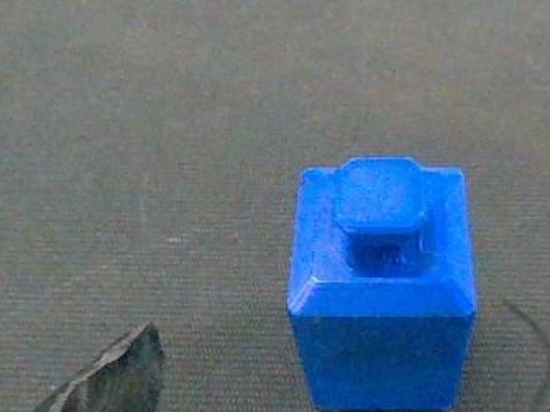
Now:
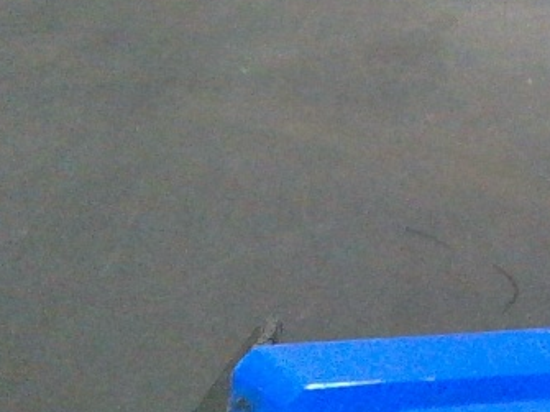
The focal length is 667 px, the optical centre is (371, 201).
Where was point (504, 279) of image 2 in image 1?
[526, 332]
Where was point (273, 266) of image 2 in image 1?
[78, 340]
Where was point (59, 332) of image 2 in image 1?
out of view
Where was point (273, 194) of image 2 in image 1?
[89, 175]
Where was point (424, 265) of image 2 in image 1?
hidden
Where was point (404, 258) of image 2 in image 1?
hidden
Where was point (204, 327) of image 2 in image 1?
out of view
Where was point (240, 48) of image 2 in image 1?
out of view
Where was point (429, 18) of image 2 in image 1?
out of view
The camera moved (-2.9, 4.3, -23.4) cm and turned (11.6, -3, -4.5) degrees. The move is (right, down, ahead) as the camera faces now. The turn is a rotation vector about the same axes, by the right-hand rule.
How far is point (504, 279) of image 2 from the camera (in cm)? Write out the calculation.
Same point in image 1: (526, 332)
Lens distortion: small
Without the rotation = (526, 332) rotated by (-11.6, 3, 4.5) degrees = (558, 498)
Shift in y = 498 - 279 = 219 px
Pixels from centre = 498 - 201 = 297 px
Depth = (focal length * move down - pixels from centre * move ahead) / shift = (667 * 4.3 - 297 * (-23.4)) / 219 = (2868.1 - (-6949.8)) / 219 = 9817.9 / 219 = 44.8 cm
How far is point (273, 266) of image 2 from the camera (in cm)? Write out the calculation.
Same point in image 1: (78, 340)
Lens distortion: small
Without the rotation = (78, 340) rotated by (-11.6, 3, 4.5) degrees = (87, 460)
Shift in y = 460 - 266 = 194 px
Pixels from centre = 460 - 201 = 259 px
Depth = (focal length * move down - pixels from centre * move ahead) / shift = (667 * 4.3 - 259 * (-23.4)) / 194 = (2868.1 - (-6060.6)) / 194 = 8928.7 / 194 = 46.0 cm
